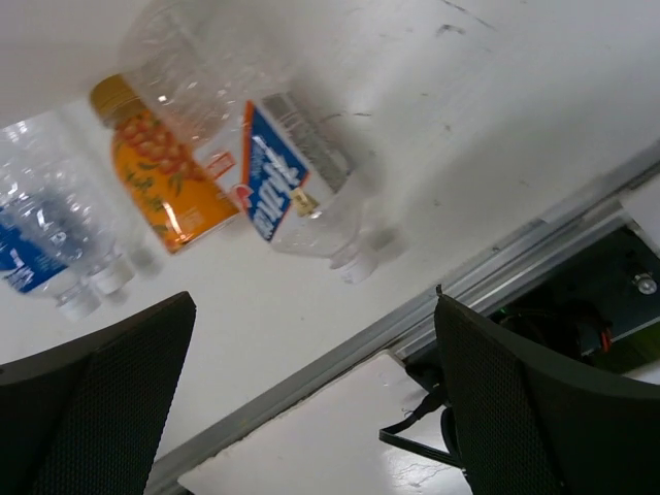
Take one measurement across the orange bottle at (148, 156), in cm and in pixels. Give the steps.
Real size ≈ 12.2 cm
Endpoints: (96, 85), (204, 232)
Size in pixels = √((204 - 96)² + (232 - 85)²) = 182 px
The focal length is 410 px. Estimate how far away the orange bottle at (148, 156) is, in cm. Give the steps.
Distance = focal length · real size / size in pixels = 410 · 12.2 / 182 = 27.5 cm
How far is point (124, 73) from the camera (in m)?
0.267
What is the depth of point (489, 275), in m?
0.296
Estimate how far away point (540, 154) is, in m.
0.246
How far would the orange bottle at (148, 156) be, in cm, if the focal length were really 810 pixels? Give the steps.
Distance = focal length · real size / size in pixels = 810 · 12.2 / 182 = 54.3 cm
